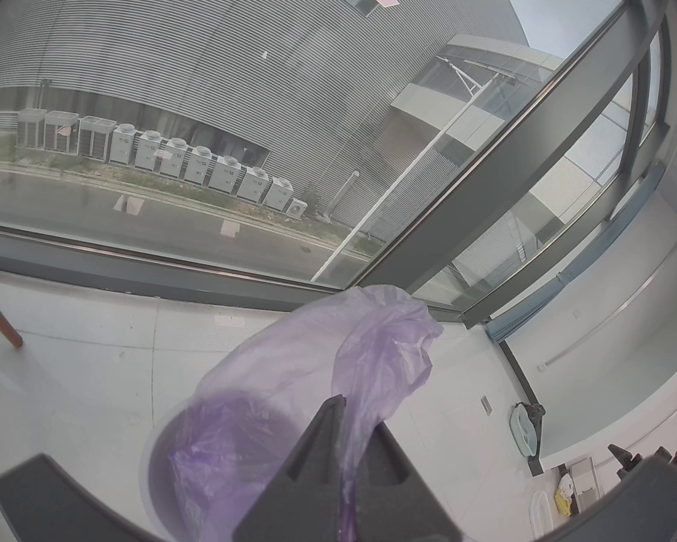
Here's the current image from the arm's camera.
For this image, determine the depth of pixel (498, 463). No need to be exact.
0.77 m
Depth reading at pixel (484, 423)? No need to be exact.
0.95 m
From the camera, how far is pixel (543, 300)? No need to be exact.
1.76 m
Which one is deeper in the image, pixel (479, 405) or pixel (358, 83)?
pixel (479, 405)
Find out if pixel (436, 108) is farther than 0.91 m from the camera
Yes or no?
no
